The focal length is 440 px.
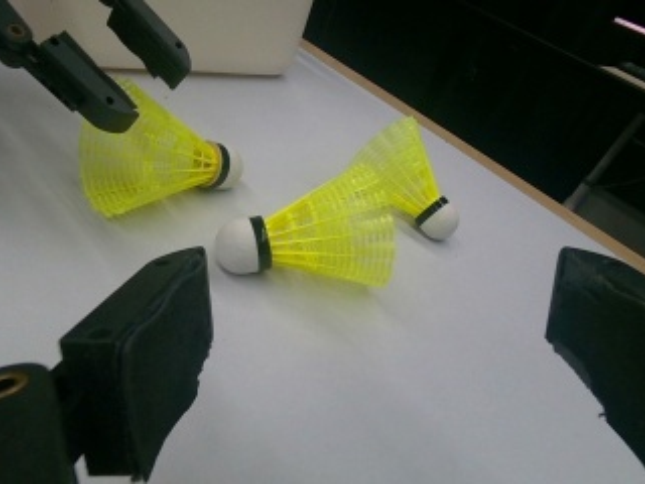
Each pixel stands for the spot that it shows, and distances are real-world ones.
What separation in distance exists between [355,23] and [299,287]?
152.6cm

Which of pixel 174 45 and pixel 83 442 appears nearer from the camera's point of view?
pixel 83 442

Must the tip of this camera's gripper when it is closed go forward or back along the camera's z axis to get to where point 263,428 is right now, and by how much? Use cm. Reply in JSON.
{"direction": "forward", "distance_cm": 5.0}

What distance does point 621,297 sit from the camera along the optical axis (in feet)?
0.239

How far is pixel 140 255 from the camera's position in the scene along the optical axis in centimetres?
20.8

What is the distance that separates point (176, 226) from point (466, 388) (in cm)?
16.6

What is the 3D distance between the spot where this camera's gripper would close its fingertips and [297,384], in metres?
0.088

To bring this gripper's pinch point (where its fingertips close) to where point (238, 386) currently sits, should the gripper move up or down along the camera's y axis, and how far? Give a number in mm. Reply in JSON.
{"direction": "down", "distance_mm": 48}

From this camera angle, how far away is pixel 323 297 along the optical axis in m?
0.225

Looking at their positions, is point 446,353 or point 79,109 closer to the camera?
point 79,109

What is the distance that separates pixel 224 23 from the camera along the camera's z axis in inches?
14.33

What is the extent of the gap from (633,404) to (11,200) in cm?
24.6

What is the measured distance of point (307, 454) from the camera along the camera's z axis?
159mm

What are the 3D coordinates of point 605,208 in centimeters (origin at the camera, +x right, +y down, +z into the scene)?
(99.9, -11.7, 148.9)

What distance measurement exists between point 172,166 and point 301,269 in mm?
86

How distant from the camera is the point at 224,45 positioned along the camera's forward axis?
379mm

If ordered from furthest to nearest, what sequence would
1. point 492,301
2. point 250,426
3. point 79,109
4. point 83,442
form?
point 492,301
point 79,109
point 250,426
point 83,442

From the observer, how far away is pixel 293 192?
293 millimetres

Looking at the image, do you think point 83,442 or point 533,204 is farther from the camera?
point 533,204

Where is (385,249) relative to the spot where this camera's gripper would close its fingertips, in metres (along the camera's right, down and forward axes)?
(0.016, -0.005, 0.095)

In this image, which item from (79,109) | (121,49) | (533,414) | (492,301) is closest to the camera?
(79,109)

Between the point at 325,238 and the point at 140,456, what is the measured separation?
0.145 meters

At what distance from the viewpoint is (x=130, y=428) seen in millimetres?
65

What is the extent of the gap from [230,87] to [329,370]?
0.952 ft

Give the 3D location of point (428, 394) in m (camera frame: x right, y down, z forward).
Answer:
(0.048, 0.069, 0.197)

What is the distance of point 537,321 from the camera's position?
0.267 m

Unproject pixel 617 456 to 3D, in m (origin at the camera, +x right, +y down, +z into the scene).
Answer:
(0.142, 0.103, 0.202)
